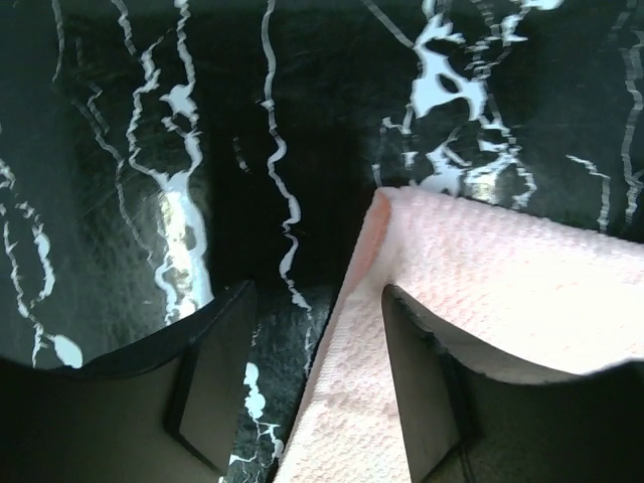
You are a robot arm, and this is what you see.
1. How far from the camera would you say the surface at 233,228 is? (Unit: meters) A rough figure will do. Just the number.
0.15
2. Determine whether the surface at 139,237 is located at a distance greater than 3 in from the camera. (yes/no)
yes
